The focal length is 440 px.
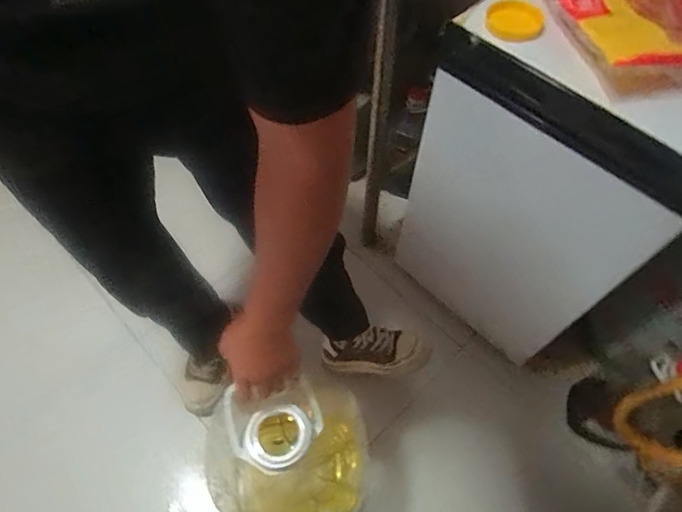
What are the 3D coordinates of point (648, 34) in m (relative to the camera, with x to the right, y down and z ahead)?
(0.407, -0.292, 0.607)

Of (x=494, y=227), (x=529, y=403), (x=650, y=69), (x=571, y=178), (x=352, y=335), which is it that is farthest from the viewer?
(x=529, y=403)

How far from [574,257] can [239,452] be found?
63.2cm

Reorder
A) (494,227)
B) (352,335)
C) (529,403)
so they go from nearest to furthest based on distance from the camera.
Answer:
1. (494,227)
2. (352,335)
3. (529,403)

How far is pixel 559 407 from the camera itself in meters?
1.142

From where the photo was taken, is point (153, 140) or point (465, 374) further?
point (465, 374)

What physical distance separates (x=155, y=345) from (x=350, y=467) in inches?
22.28

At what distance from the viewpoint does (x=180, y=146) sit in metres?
0.672

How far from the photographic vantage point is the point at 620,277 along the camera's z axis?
70.9 cm

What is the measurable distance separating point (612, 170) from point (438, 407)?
0.801 meters

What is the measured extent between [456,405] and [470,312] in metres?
0.290

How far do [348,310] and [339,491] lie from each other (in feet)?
1.320

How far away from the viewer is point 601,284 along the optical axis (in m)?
0.739

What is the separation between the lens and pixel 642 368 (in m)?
1.007

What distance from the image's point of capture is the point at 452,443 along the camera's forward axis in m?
1.159

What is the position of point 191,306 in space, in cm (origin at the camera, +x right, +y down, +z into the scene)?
(-35.5, 12.1, 104.9)

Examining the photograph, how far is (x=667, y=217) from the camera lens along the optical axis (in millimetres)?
608

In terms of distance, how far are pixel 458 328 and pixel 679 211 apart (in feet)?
2.112

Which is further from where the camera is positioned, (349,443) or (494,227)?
(349,443)

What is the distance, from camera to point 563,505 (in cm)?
102.3

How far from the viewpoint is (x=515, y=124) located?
0.758 metres

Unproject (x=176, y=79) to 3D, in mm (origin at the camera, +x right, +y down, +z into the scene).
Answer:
(-233, -248, 641)
